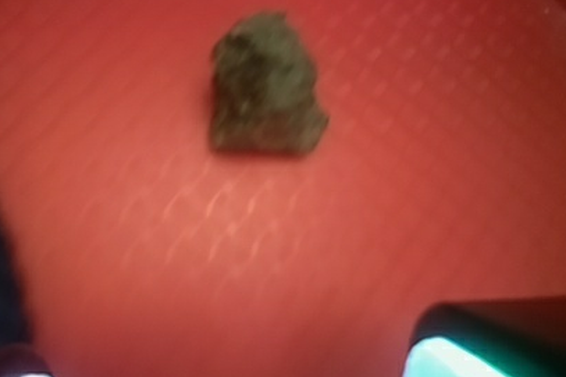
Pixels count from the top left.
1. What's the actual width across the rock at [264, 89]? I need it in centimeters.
Around 2.6 cm across.
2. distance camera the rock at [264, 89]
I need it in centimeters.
It's 10.6 cm away.
